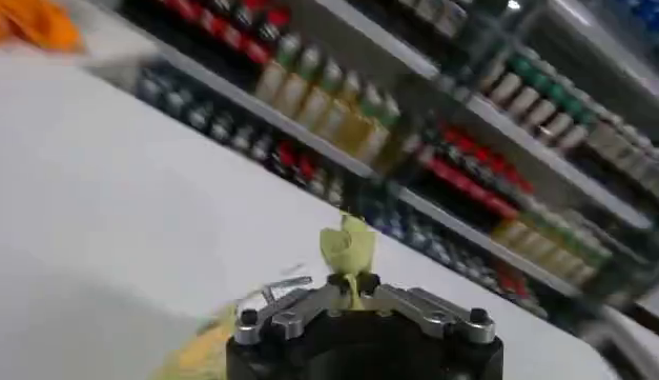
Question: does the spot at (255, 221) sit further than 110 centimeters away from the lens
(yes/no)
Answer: no

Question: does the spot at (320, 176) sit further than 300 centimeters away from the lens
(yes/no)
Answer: no

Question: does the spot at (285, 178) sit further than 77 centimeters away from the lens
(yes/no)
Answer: yes

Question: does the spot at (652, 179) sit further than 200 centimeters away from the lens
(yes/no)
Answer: no

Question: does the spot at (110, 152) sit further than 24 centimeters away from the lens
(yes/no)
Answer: yes

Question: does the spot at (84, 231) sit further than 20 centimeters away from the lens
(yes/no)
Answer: yes

